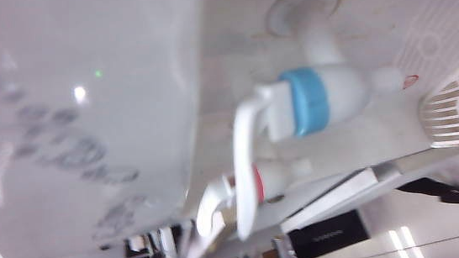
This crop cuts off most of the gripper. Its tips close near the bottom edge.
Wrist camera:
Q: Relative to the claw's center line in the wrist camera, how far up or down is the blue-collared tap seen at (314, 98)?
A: Up: 0.016 m.
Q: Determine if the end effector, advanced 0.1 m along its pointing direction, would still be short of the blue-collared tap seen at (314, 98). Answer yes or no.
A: No.
